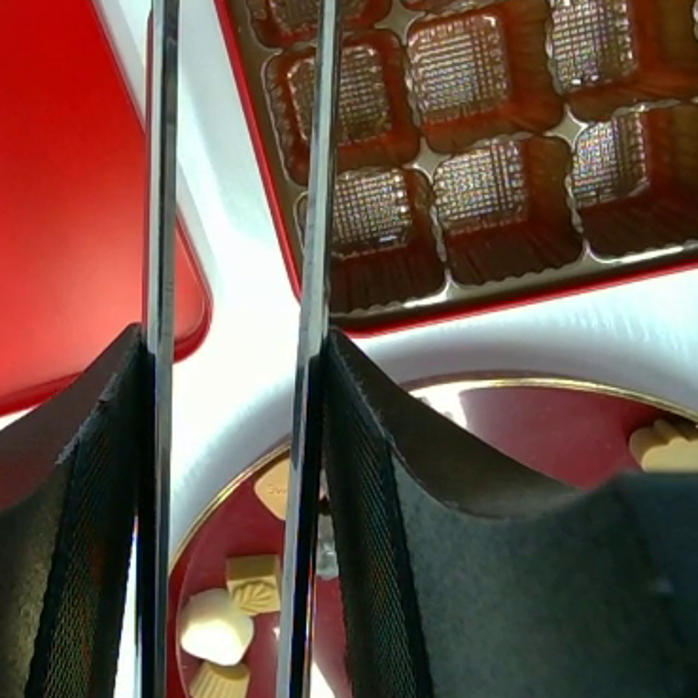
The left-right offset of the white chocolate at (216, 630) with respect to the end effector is 11 mm to the left.
